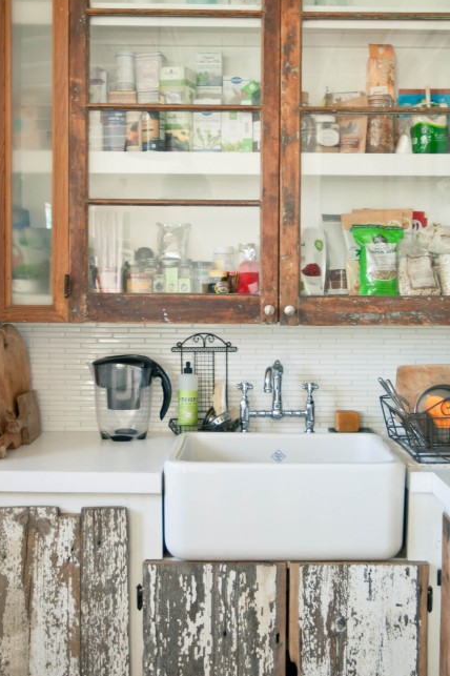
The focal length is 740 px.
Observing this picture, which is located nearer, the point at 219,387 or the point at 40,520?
the point at 40,520

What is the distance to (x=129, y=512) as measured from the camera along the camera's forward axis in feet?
6.64

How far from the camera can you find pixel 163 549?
2.04 meters

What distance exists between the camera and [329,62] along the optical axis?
230cm

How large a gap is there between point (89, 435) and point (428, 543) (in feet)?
3.78

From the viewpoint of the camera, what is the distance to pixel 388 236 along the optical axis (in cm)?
233

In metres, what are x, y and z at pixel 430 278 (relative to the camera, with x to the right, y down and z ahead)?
(0.64, -0.19, 2.30)

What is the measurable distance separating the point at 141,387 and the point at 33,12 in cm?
121

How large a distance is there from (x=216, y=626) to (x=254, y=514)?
328 mm

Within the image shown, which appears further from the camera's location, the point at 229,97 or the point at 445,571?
the point at 229,97

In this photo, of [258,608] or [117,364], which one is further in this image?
[117,364]

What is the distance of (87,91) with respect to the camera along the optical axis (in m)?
2.26

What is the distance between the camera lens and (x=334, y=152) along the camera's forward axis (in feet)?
7.48

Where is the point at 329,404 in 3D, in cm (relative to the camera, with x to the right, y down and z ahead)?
(36, 23, 257)

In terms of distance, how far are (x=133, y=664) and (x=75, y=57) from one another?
5.76ft

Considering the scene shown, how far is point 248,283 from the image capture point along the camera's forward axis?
2328mm

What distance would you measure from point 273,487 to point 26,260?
1049 millimetres

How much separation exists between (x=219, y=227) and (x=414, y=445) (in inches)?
35.3

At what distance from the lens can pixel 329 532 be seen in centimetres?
195

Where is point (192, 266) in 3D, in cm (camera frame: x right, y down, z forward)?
(-10, -23, 235)

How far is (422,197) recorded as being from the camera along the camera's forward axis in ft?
7.67
